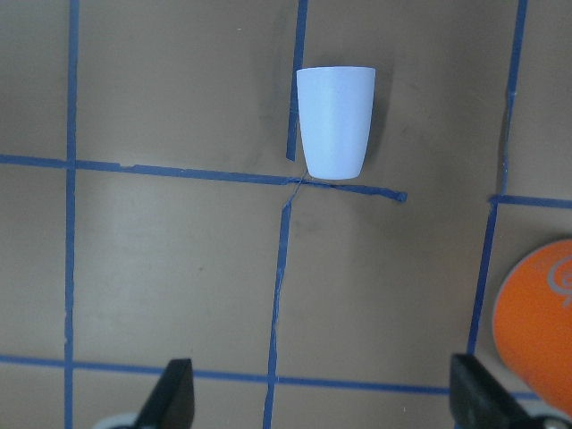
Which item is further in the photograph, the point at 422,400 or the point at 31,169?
the point at 422,400

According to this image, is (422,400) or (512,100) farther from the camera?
(422,400)

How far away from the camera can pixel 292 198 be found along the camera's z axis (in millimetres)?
470

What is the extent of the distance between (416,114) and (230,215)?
0.236m

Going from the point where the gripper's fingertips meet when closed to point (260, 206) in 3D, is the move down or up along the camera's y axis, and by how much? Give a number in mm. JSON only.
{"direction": "up", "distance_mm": 69}

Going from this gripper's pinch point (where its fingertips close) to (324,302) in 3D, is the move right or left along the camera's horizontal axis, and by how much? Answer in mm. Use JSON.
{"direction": "right", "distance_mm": 32}

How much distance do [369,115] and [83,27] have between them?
1.040 ft

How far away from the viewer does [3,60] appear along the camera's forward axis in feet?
1.458

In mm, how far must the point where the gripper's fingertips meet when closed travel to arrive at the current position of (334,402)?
386

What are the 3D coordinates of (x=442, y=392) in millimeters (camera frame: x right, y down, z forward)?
(189, 215, 504)

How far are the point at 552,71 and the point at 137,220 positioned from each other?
489mm

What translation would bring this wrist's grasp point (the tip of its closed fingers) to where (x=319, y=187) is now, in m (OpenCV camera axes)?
(0.024, -0.090, 0.308)

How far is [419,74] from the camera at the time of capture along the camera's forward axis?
45.2cm

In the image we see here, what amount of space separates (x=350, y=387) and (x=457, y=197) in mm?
258

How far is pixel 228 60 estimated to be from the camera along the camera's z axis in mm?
448

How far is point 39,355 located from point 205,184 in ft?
0.941

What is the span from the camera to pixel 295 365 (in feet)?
1.630

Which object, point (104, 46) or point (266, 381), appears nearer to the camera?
point (104, 46)

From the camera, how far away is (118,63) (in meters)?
0.446

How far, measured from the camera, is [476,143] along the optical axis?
0.463 m

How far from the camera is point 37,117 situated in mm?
453

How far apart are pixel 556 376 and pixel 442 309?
139 millimetres

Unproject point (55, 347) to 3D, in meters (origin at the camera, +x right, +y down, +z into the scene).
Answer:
(-0.275, 0.156, 0.491)

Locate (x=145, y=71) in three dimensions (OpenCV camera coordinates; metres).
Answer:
(-0.153, -0.156, 0.448)

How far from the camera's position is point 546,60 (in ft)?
1.478
